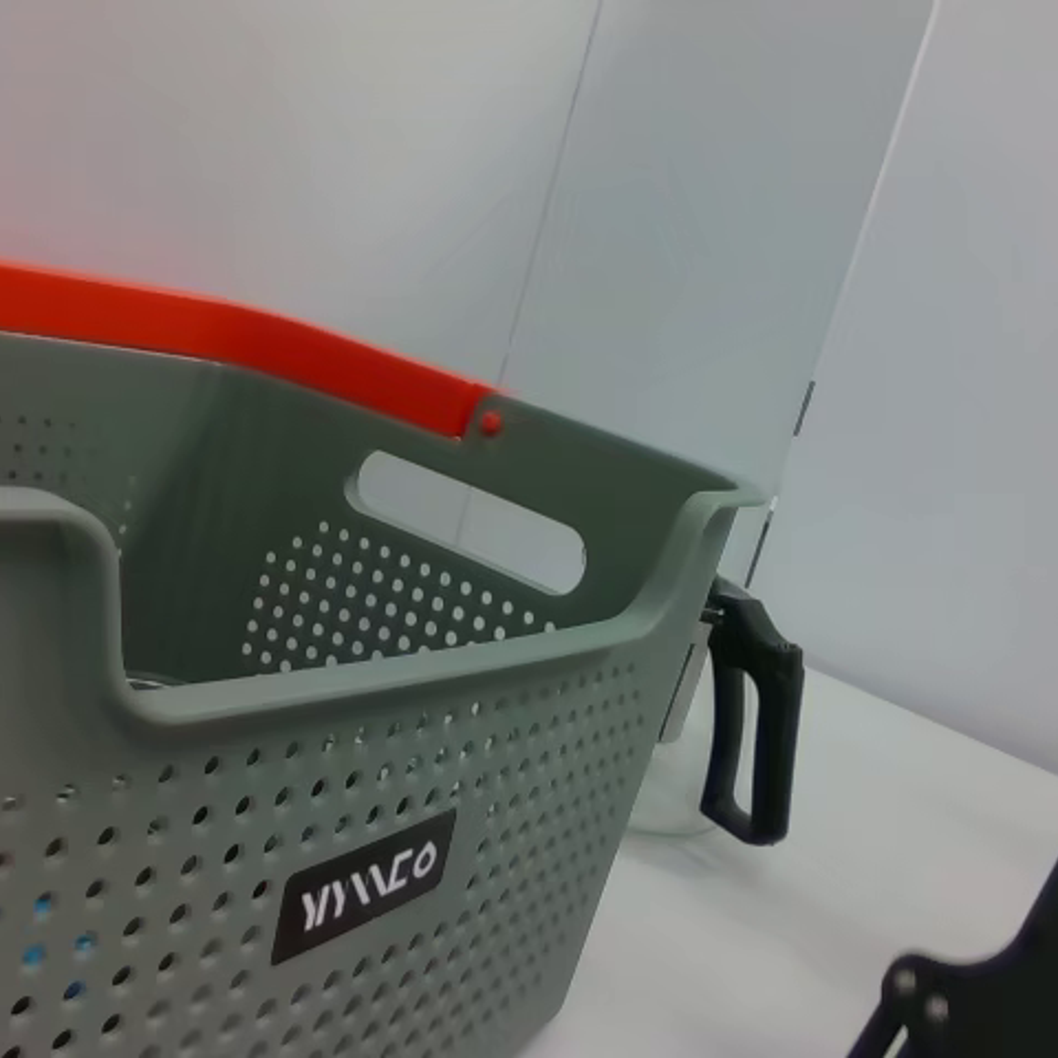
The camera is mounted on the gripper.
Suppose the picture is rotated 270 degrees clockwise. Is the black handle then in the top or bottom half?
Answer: Top
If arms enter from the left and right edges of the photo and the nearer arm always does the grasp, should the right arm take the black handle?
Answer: Yes
